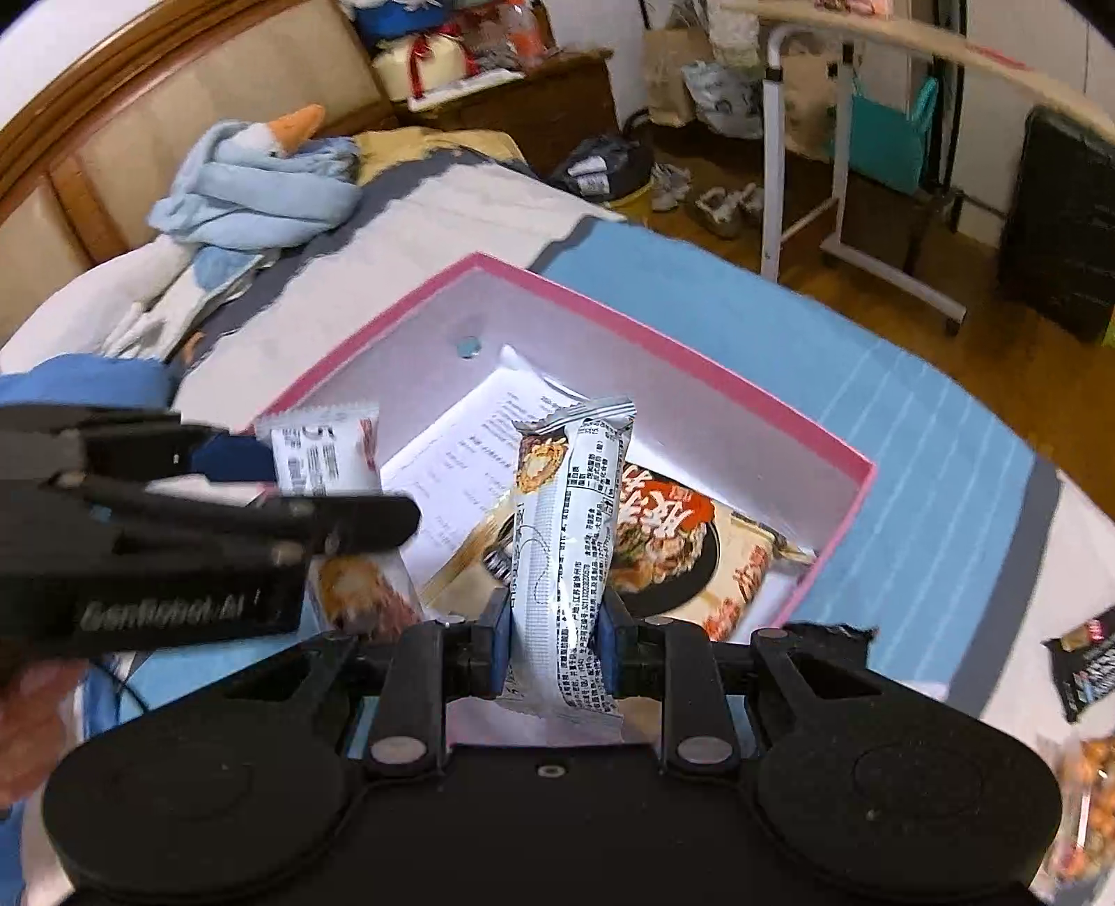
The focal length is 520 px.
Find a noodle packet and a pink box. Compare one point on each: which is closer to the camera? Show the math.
Noodle packet: at (571, 454), depth ≈ 14.1 cm
Pink box: at (733, 442), depth ≈ 26.4 cm
Compare the depths: 14.1 < 26.4
Answer: noodle packet
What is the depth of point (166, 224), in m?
0.594
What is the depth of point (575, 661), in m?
0.129
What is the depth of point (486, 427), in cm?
38.3
